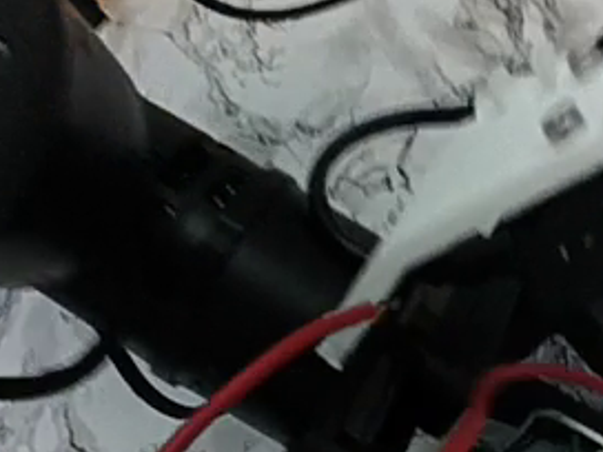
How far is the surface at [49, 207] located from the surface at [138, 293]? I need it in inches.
Approx. 2.3 inches
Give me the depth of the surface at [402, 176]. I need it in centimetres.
Approx. 30.0 centimetres
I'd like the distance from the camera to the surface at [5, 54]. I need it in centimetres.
Approx. 9.9 centimetres
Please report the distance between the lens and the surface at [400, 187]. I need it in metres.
Approx. 0.297 metres
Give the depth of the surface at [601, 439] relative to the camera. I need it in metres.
Approx. 0.198 metres
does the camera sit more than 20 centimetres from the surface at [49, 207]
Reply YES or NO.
NO
